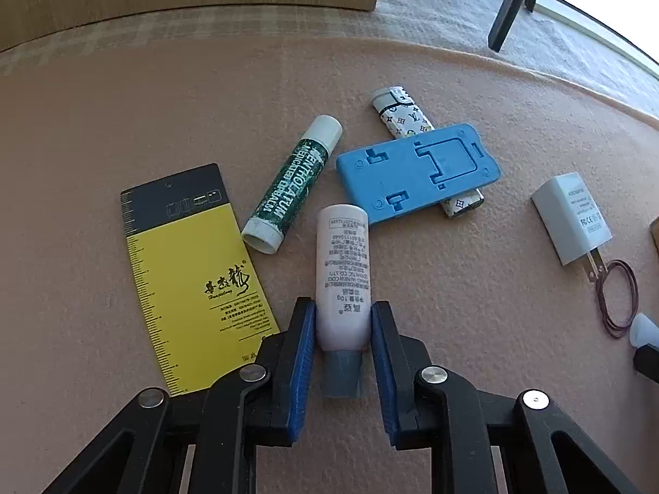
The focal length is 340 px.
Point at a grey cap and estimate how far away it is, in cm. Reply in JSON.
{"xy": [343, 376], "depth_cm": 10.8}
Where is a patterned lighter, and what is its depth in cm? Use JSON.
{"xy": [396, 109], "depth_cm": 17.5}
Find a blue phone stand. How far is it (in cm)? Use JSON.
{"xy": [418, 172], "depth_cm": 15.4}
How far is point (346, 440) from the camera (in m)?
0.109
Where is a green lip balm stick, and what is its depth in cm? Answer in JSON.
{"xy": [295, 183], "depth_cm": 13.7}
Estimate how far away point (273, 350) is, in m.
0.093
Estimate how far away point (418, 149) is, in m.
0.160
